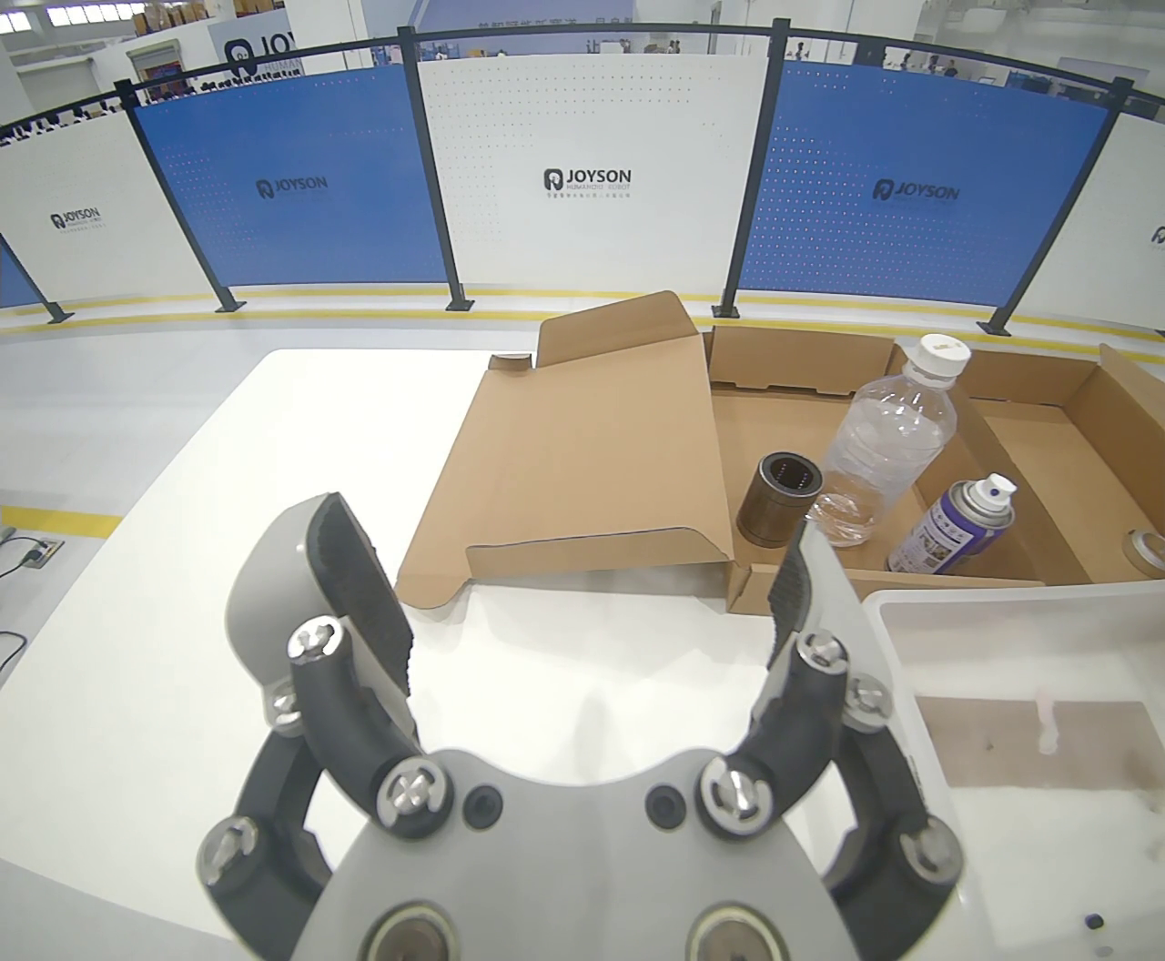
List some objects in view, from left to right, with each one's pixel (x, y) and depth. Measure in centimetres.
blue barrier panel: [319, 178]; 207.6 cm
white barrier panel: [581, 172]; 197.4 cm
open cardboard box: [633, 438]; 40.7 cm
dark metal cylinder: [784, 487]; 33.2 cm
blue barrier panel: [876, 181]; 184.8 cm
clear plastic bottle: [893, 427]; 28.5 cm

